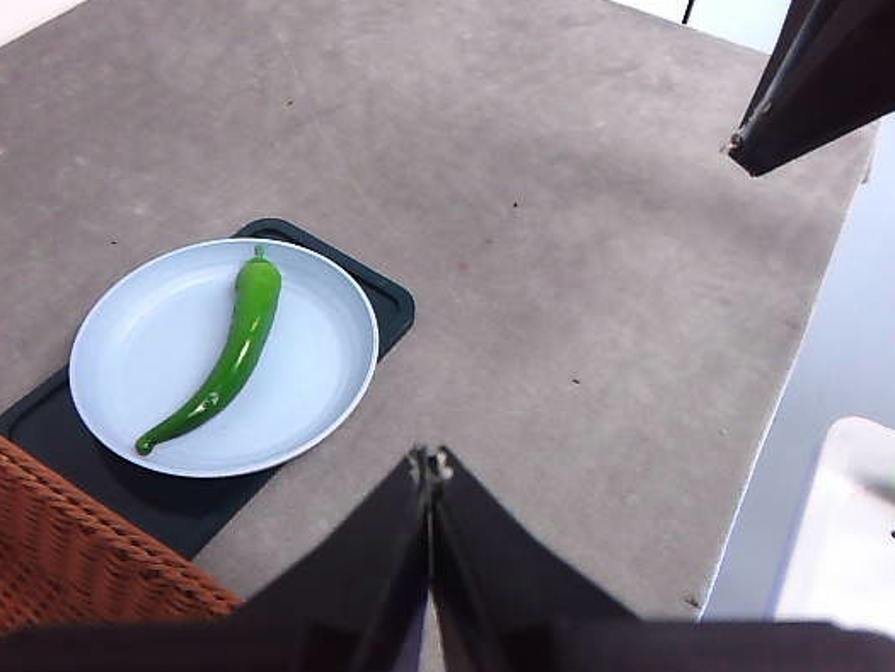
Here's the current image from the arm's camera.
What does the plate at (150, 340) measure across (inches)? around 8.0 in
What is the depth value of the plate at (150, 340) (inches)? around 21.7 in
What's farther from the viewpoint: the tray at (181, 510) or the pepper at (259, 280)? the pepper
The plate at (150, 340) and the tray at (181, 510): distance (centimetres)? around 13.8 cm
